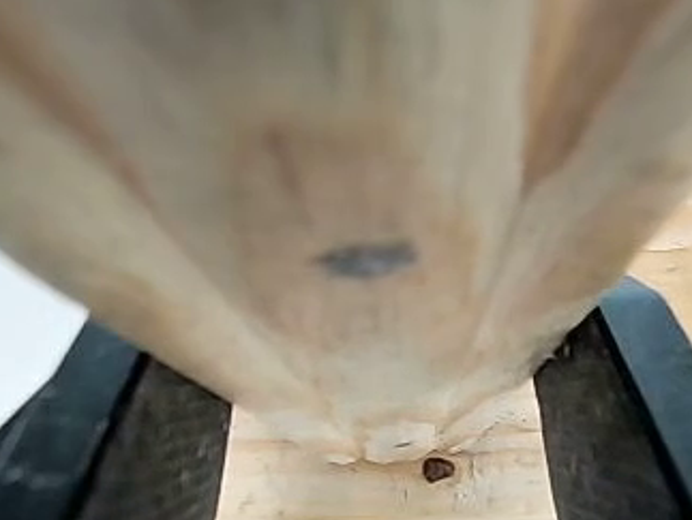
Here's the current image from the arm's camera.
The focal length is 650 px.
The camera's distance to point (86, 364) comes out to 68 mm.
The 3D distance between point (178, 371) and point (585, 322) comes to 45 mm.
Between point (178, 371) and point (684, 285), the nearer to the camera turns out to be point (178, 371).
Measured point to point, point (86, 364) and point (123, 332) are 7 mm apart.
The range from the camera to point (585, 322) is 71 mm.
The depth at point (108, 326) is 65 mm.
The actual distance between point (309, 403) and point (684, 285) is close to 137 mm.
